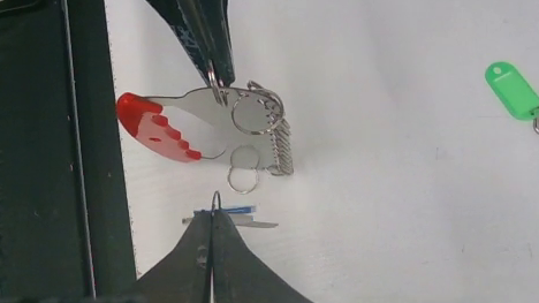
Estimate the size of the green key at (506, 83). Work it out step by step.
Physical span ≈ 4.7 cm
Endpoints: (492, 65), (534, 117)
Span in pixels = √((534 − 492)² + (117 − 65)²) = 67 px
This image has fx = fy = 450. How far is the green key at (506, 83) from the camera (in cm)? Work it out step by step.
Depth = focal length × physical span / span in pixels = 450 × 4.7 / 67 = 31.6 cm
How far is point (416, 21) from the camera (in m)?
0.343
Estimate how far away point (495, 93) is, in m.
0.324
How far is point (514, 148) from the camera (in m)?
0.315
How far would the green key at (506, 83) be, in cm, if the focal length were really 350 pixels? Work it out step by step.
Depth = focal length × physical span / span in pixels = 350 × 4.7 / 67 = 24.6 cm
